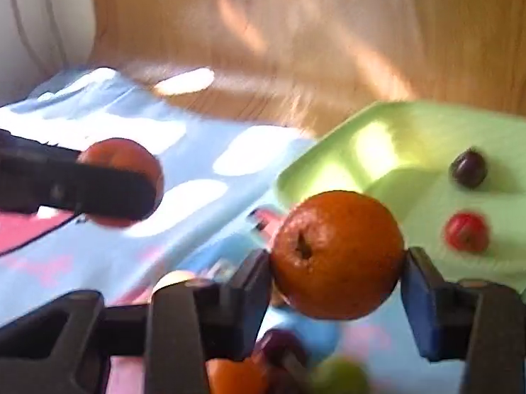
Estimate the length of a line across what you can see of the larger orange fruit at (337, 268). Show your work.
Real span ≈ 3.6 cm
Edges: (337, 190), (337, 319)
Apparent span = 319 - 190 = 129 px
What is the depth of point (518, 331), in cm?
7.8
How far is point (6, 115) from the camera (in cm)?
56.2
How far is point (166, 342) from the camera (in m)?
0.074
